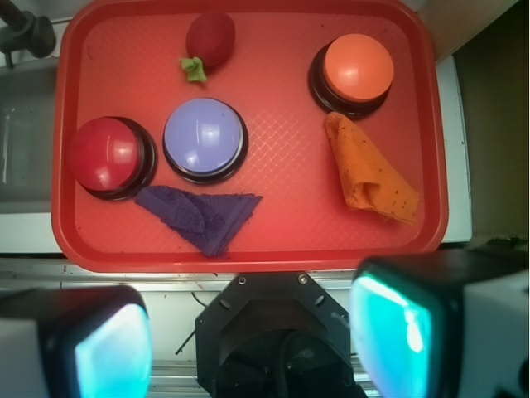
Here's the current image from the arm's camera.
Length of the rag at column 368, row 176 (metres)? Answer: 0.112
Can I get the width of the orange button at column 356, row 70 (metres)? Answer: 0.072
Please tell me whether the orange button at column 356, row 70 or the rag at column 368, row 176 is farther from the camera. Answer: orange button
